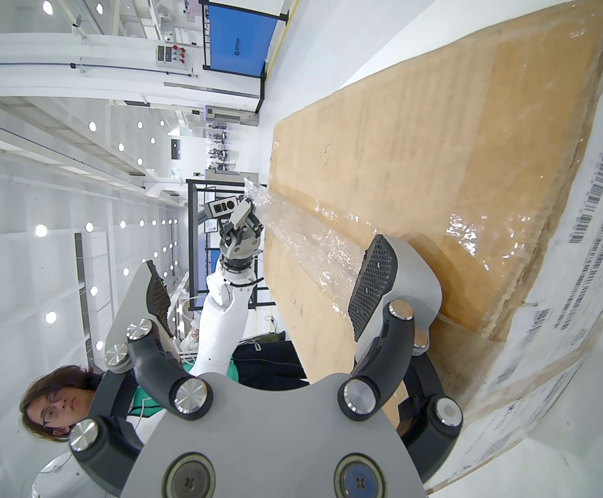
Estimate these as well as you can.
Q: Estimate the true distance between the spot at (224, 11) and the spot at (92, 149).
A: Roughly 3.49 m.
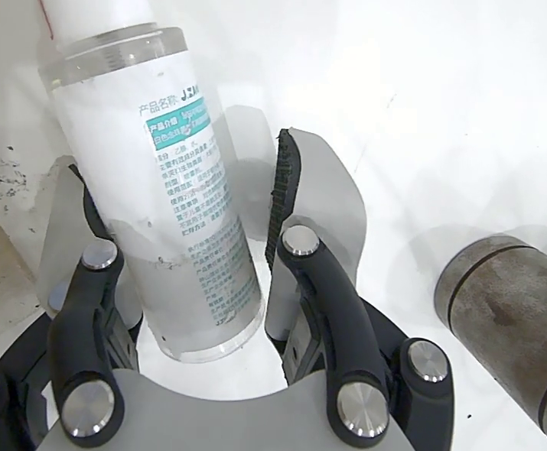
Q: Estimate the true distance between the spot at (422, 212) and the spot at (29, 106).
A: Roughly 0.14 m.
